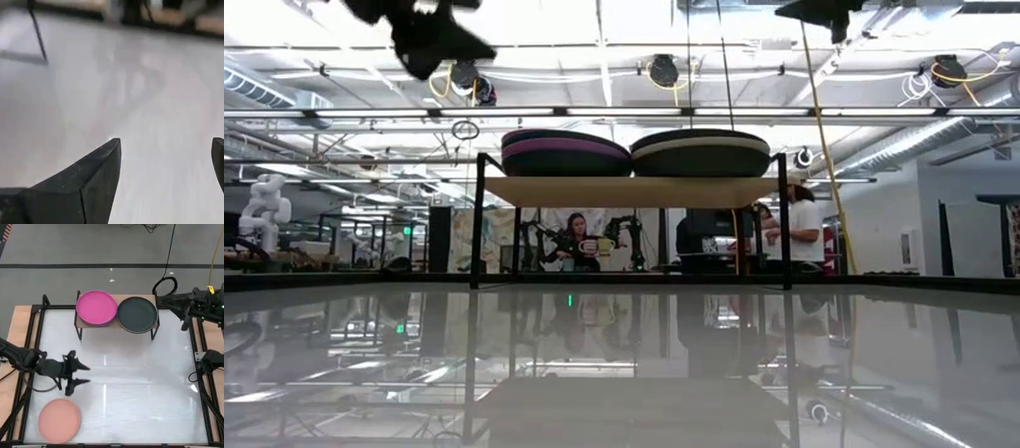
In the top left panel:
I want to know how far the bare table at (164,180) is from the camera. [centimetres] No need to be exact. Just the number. 29
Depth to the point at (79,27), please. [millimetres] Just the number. 583
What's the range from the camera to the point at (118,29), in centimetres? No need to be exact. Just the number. 59
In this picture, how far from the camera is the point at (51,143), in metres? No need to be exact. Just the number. 0.34
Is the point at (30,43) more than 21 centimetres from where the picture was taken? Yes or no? yes
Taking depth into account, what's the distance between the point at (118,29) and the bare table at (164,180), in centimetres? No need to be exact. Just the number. 45
